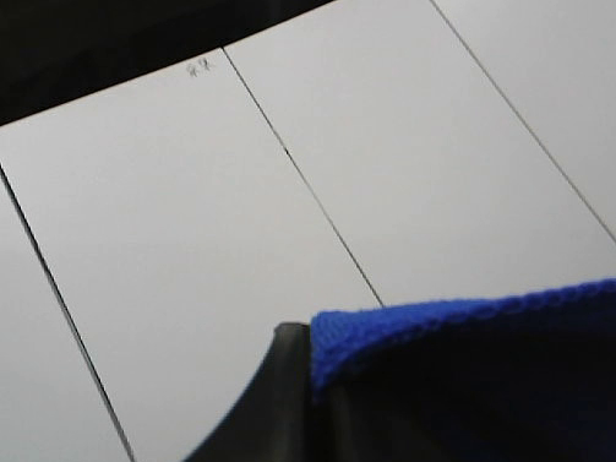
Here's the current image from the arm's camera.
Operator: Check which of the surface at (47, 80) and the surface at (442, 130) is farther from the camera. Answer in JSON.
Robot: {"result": "surface at (47, 80)"}
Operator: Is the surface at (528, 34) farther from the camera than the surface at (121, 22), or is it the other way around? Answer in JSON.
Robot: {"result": "surface at (121, 22)"}
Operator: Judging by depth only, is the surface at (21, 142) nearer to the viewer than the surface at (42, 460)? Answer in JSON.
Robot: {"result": false}
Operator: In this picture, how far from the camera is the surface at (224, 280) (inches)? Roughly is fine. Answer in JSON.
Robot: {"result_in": 36}
